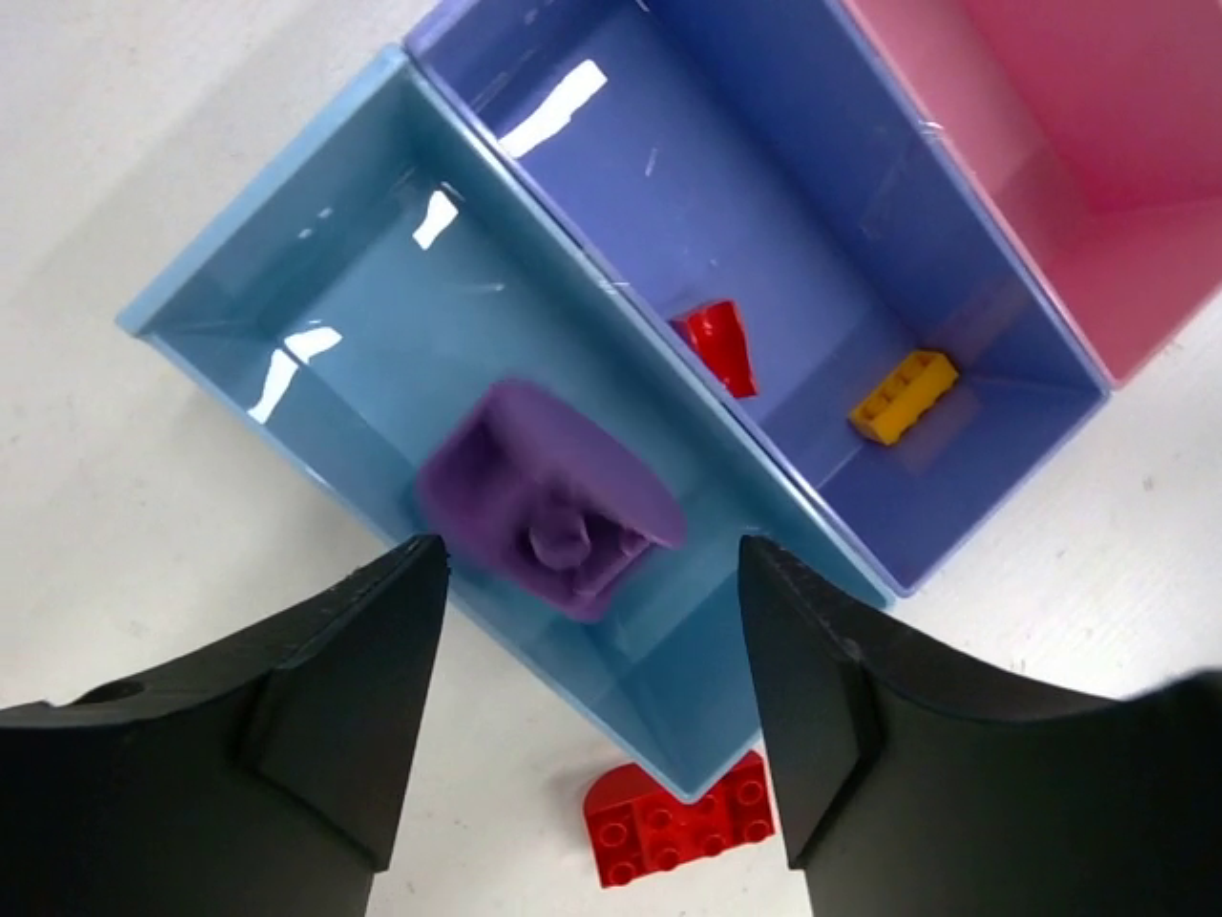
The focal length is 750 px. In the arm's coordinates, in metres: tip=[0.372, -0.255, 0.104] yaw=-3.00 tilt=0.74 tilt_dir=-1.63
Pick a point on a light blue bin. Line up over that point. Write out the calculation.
Light blue bin: pixel (384, 276)
Spot straight below the gripper: (569, 516)
Offset right in the picture: about -0.045 m
Offset up in the picture: about 0.059 m
Picture right, in the arm's axes = (cos(yaw), sin(yaw)) = (cos(-3.00), sin(-3.00)) = (-0.990, -0.141)
Picture up, in the arm's axes = (-sin(yaw), cos(yaw)) = (0.141, -0.990)
Move = offset right * picture right + offset up * picture up = -0.045 * (-0.990, -0.141) + 0.059 * (0.141, -0.990) = (0.053, -0.052) m
New position = tip + move = (0.372, -0.255) + (0.053, -0.052) = (0.425, -0.307) m
Length of the move = sqrt(0.053^2 + (-0.052)^2) = 0.074 m
Lined up before moving (within 0.02 m)? 0.074 >= 0.02, so no
